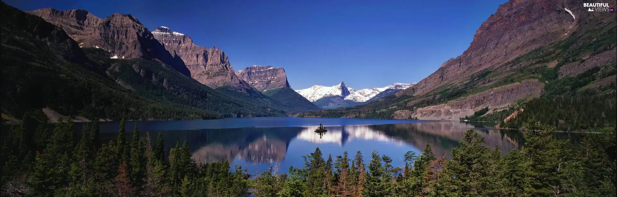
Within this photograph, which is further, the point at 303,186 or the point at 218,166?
the point at 218,166

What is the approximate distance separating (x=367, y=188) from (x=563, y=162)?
89.6ft

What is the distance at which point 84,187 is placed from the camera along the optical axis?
48500 mm

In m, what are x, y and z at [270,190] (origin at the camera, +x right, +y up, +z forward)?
(-5.78, -14.03, 47.75)

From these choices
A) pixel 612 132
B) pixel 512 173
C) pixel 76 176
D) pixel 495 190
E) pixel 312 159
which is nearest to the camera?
pixel 612 132

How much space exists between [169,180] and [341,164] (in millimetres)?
38508

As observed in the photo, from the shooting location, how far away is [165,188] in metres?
61.3

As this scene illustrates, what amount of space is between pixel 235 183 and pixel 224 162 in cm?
1388

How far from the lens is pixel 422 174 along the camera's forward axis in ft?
151

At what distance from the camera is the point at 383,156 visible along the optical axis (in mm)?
63188

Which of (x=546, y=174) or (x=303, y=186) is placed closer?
(x=546, y=174)

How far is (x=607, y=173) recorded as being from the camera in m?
10.2

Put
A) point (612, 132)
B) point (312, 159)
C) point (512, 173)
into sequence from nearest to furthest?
1. point (612, 132)
2. point (512, 173)
3. point (312, 159)

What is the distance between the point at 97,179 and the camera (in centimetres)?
6309

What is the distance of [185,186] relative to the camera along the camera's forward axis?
60.8 m

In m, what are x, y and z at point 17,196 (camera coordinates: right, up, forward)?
(-35.17, -11.85, 37.69)

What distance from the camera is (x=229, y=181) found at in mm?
65812

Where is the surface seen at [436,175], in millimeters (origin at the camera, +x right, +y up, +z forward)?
(19039, -11490, 46406)

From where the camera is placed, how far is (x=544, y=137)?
46094 mm

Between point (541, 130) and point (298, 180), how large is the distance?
4072 centimetres

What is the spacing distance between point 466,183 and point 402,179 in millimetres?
17299

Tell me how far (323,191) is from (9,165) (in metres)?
56.6
